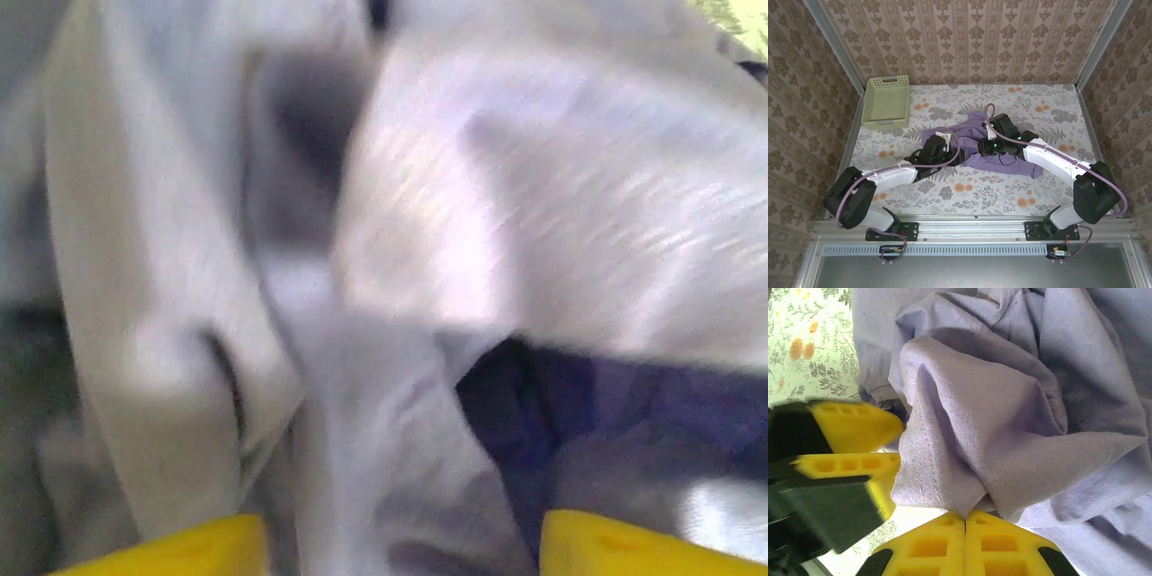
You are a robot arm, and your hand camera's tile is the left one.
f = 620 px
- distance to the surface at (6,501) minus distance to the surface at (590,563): 0.03 metres
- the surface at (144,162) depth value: 0.09 metres
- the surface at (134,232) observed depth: 0.09 metres
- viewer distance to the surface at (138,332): 0.09 metres
